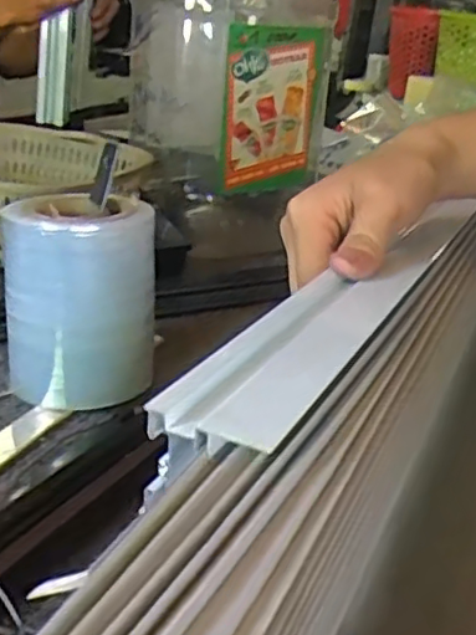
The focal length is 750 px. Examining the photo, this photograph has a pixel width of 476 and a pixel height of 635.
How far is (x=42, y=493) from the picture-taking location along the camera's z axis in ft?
1.070

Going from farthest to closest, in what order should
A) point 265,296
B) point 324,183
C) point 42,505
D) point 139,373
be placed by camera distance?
1. point 265,296
2. point 139,373
3. point 324,183
4. point 42,505

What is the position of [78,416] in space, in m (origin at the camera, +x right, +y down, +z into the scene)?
(-0.085, 0.053, 0.410)

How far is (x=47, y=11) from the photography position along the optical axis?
3.092 ft

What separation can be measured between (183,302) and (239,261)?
0.418 ft

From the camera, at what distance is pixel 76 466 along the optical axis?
345 mm

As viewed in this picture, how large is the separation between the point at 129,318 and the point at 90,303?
0.082 ft

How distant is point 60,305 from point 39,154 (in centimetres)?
38.0

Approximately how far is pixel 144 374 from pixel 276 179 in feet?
1.002

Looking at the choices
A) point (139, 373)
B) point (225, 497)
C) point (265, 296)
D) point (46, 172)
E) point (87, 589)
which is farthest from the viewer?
point (46, 172)

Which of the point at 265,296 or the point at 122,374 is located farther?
the point at 265,296

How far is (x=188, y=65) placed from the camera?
0.652 metres

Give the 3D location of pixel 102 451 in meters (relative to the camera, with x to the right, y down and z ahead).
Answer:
(-0.063, 0.062, 0.356)

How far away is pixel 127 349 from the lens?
0.406m

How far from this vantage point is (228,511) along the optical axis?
192mm

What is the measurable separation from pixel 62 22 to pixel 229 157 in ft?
1.516

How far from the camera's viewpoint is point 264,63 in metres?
0.614

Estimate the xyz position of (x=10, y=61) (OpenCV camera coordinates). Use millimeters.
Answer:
(-399, -448, 1298)

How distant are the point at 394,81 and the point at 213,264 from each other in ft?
5.875

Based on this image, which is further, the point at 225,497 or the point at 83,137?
the point at 83,137

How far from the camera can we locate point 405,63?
2.225 meters

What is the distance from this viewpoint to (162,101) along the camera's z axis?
2.151 feet

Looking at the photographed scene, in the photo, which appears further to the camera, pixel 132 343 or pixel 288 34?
pixel 288 34
